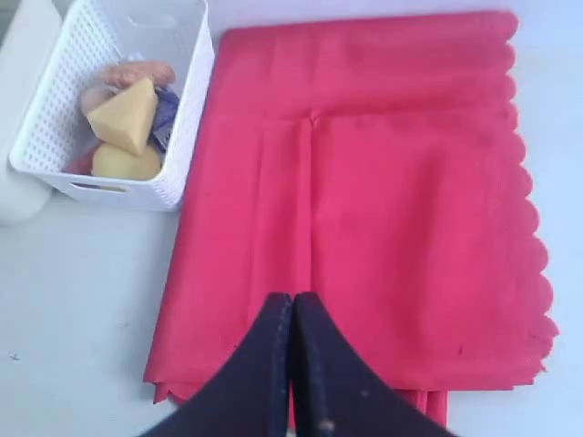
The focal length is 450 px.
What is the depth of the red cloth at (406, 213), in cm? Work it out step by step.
Physical size ~ 34.3 cm
Opposite edges: (184, 195), (538, 224)
Size in the image = sqrt((538 - 184)**2 + (224 - 195)**2) = 355 px
Distance from the camera = focal length * physical size / size in the image = 450 * 34.3 / 355 = 43.5 cm
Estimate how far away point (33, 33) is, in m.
0.419
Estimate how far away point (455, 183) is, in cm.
44.1
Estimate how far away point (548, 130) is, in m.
0.466
